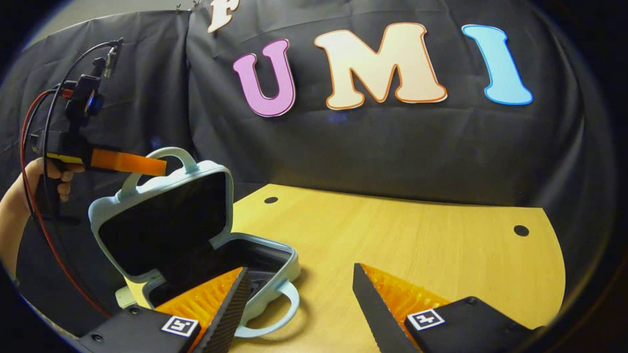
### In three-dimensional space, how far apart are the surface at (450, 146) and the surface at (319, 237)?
459 millimetres

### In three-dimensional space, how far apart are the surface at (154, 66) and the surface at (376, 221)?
1135 millimetres

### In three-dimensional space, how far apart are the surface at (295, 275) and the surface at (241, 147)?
673 millimetres

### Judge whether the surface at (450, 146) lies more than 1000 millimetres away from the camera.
no

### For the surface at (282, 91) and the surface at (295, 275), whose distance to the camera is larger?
the surface at (282, 91)

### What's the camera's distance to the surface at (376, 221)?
537 millimetres

